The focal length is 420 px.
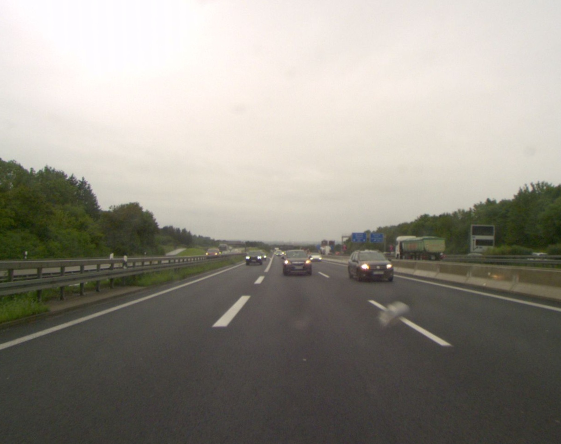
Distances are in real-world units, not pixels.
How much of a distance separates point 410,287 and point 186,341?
38.8 ft

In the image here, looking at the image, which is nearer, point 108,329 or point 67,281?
point 108,329

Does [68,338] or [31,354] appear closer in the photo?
[31,354]

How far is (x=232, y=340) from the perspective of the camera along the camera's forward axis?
25.8 ft

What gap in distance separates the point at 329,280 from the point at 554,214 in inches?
2317

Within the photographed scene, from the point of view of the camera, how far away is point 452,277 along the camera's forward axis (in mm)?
18718

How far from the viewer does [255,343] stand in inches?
301

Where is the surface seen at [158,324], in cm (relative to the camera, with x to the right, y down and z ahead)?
(-294, 248, 1004)

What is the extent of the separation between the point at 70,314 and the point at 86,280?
2623mm

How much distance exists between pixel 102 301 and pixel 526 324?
12632mm

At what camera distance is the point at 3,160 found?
7481 cm

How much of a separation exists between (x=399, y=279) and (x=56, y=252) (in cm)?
3742

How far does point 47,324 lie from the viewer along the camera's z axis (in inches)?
427

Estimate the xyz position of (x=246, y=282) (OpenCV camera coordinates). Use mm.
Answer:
(-1804, 3253, 22124)

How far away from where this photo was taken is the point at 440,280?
1982cm

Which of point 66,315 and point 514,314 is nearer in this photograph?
point 514,314

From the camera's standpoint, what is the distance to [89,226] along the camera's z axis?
57.3 meters

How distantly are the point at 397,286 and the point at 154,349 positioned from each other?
12.9 m

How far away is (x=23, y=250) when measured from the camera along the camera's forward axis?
131ft

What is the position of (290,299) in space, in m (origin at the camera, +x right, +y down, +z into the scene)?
(0.33, 2.66, 14.15)

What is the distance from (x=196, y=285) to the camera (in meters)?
21.0

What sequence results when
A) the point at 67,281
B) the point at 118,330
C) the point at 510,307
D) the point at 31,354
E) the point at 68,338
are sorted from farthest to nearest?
the point at 67,281 → the point at 510,307 → the point at 118,330 → the point at 68,338 → the point at 31,354

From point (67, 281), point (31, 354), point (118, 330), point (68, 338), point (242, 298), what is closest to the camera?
point (31, 354)
